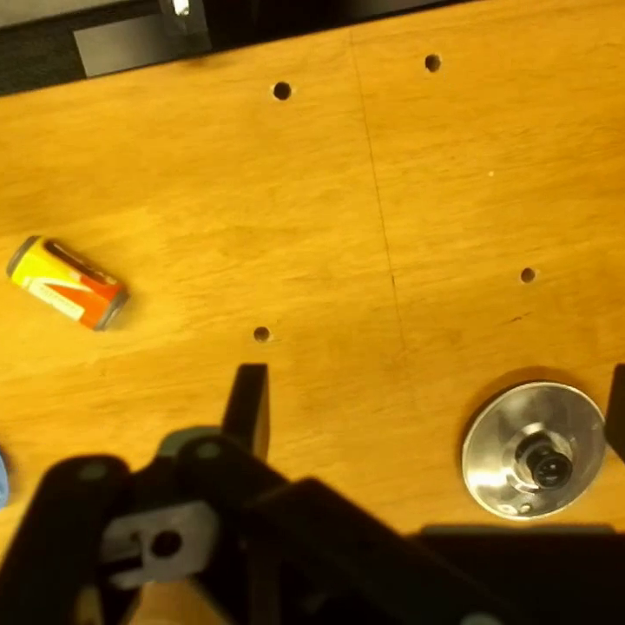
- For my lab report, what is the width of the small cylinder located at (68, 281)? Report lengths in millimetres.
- roughly 28 mm
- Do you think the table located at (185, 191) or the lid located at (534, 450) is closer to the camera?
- the table
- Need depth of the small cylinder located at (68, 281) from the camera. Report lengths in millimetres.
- roughly 319 mm
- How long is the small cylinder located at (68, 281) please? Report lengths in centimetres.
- roughly 5.7 cm
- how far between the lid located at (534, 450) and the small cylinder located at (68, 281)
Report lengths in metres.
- roughly 0.289 m
